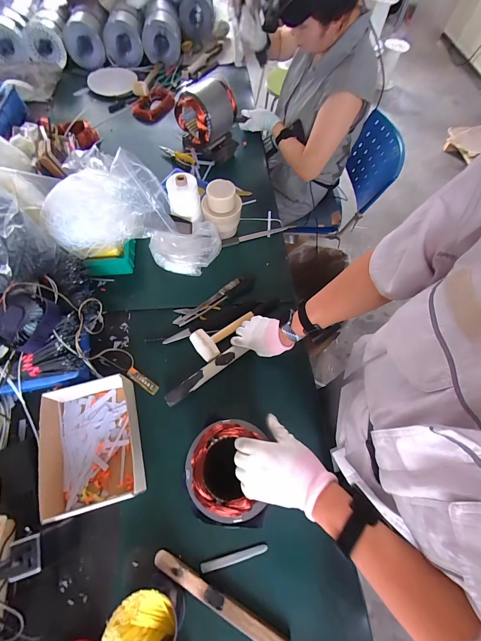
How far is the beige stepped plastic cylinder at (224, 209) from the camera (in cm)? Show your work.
Edge pixels: (221, 178), (221, 239)
Physical size across the view ≈ 17.5 cm
Size in the image = 239 - 178 = 61 px
Focal length ≈ 280 px
Distance = focal length × physical size / size in the image = 280 × 17.5 / 61 = 80.3 cm
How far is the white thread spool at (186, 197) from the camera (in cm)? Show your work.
Edge pixels: (181, 172), (192, 223)
Physical size across the view ≈ 14.4 cm
Size in the image = √((192 - 181)² + (223 - 172)²) = 52 px
Distance = focal length × physical size / size in the image = 280 × 14.4 / 52 = 77.5 cm
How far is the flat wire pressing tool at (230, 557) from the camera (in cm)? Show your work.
Edge pixels: (200, 569), (268, 547)
Physical size across the view ≈ 13.8 cm
Size in the image = √((268 - 200)² + (569 - 547)²) = 71 px
Distance = focal length × physical size / size in the image = 280 × 13.8 / 71 = 54.4 cm
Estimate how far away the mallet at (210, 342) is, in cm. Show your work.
Edge pixels: (197, 353), (250, 311)
Physical size across the view ≈ 17.2 cm
Size in the image = √((250 - 197)² + (353 - 311)²) = 68 px
Distance = focal length × physical size / size in the image = 280 × 17.2 / 68 = 70.8 cm
